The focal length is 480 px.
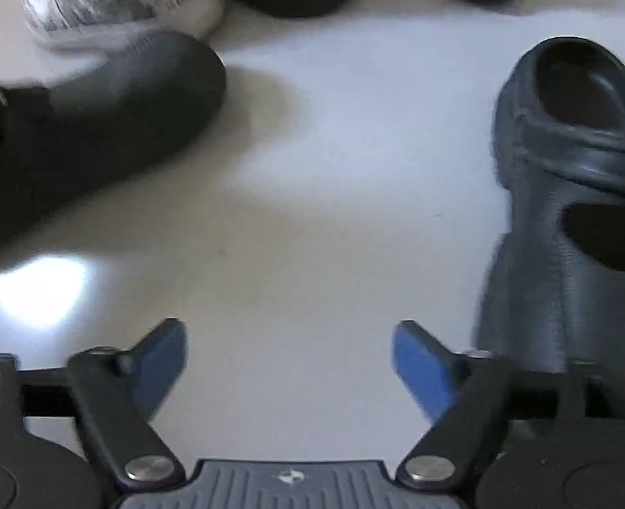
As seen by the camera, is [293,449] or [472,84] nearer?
[293,449]

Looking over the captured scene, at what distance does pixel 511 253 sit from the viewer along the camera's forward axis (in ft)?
0.73

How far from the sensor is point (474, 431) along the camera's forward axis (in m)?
0.07

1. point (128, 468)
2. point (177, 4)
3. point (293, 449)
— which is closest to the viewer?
point (128, 468)

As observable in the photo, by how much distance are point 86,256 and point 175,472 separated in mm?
311

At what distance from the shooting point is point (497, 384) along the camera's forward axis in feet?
0.27

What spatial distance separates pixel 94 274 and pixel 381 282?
0.20 metres

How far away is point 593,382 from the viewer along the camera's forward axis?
3.13 inches

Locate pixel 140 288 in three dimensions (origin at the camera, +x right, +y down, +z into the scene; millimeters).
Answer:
(-117, 24, 309)

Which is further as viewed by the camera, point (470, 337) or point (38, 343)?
point (38, 343)

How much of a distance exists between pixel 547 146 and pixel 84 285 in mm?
311

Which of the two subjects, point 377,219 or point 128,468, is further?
point 377,219

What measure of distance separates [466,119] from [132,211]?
0.815ft

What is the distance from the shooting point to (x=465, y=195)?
0.28m

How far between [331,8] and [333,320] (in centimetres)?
25.8

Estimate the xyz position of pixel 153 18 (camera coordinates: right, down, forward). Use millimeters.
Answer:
(-133, -196, 348)

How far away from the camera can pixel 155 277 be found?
1.016 feet

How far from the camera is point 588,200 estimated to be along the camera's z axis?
0.592 ft

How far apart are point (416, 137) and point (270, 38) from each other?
6.33 inches

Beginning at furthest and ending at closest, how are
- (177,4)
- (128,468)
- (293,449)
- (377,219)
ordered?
(177,4)
(377,219)
(293,449)
(128,468)

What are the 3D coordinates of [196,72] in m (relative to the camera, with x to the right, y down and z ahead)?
(-0.079, -0.124, 0.302)

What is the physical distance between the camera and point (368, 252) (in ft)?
0.93

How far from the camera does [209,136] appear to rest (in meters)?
0.34
